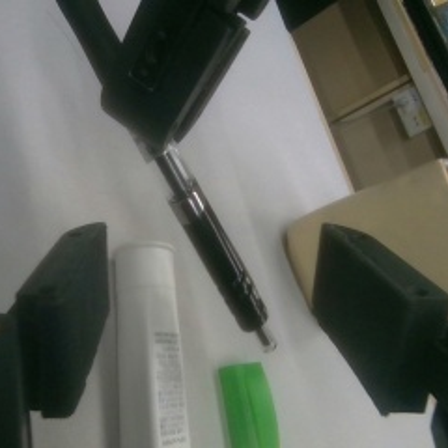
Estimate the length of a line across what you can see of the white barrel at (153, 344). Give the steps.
True size ≈ 2.4 cm
Opposite edges: (116, 346), (180, 344)
Size in pixels = sqrt((180 - 116)^2 + (346 - 344)^2) = 64 px
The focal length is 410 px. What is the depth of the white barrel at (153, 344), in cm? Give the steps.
Depth = focal length * true size / size in pixels = 410 * 2.4 / 64 = 15.4 cm
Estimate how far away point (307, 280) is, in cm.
28.9
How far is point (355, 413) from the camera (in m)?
0.289
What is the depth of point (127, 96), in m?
0.111
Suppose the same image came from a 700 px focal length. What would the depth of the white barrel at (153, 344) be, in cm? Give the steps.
Depth = focal length * true size / size in pixels = 700 * 2.4 / 64 = 26.2 cm
